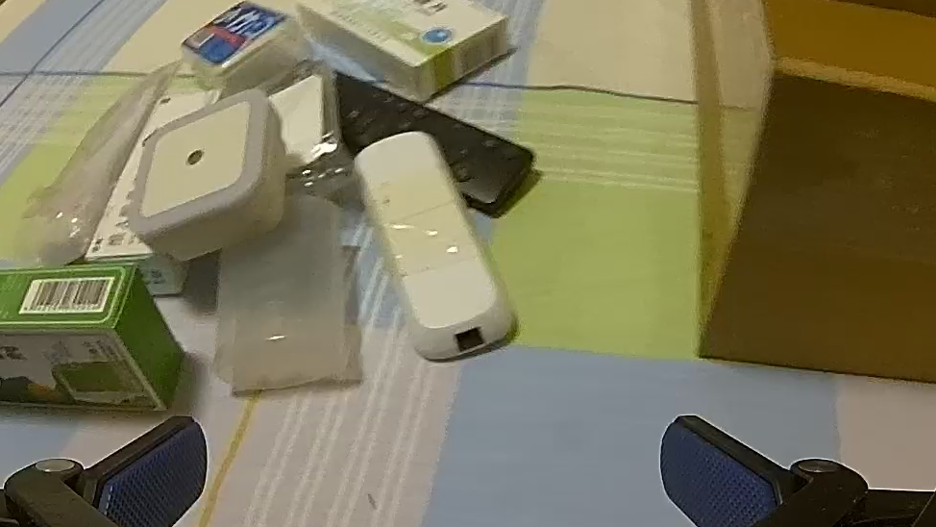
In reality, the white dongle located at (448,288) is 4 centimeters wide.
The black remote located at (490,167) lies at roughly 33 centimeters from the camera.
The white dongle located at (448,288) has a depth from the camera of 27 centimeters.
